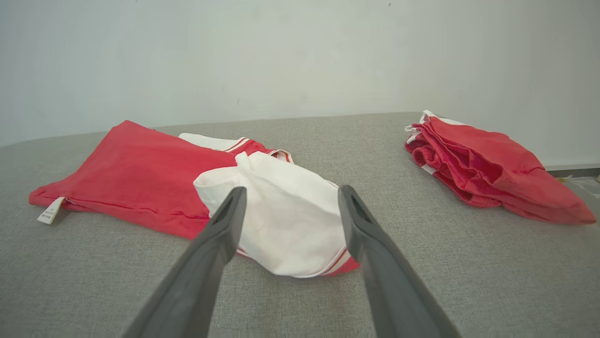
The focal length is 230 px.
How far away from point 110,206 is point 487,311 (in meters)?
0.356

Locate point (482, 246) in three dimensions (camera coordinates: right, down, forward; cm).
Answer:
(17.0, 5.6, 21.0)

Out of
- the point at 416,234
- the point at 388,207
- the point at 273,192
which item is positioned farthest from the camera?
the point at 388,207

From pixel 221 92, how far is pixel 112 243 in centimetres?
48.0

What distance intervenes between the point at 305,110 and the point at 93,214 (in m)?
0.511

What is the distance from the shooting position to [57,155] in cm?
37.1

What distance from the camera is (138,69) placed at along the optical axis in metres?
0.558

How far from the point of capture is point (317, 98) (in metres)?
0.611

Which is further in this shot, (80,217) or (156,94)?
(156,94)

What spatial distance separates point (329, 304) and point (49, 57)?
2.775 feet

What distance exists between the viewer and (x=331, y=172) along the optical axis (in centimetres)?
29.4

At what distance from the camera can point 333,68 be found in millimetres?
571

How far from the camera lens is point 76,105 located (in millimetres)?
599

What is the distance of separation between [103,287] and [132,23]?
0.594m

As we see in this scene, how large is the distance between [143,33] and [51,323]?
23.65 inches

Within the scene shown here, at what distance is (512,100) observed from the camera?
24.47 inches

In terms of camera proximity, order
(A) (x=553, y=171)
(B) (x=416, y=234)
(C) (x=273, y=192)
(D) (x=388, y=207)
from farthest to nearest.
(A) (x=553, y=171), (D) (x=388, y=207), (B) (x=416, y=234), (C) (x=273, y=192)

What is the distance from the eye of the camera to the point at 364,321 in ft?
0.557

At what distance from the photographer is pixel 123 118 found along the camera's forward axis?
0.623m

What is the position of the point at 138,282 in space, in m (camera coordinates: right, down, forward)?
(-0.141, 0.083, 0.195)

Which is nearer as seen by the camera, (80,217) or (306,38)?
(80,217)

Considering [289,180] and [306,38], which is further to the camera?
[306,38]

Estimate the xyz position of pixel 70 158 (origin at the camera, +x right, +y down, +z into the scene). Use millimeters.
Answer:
(-372, -45, 355)
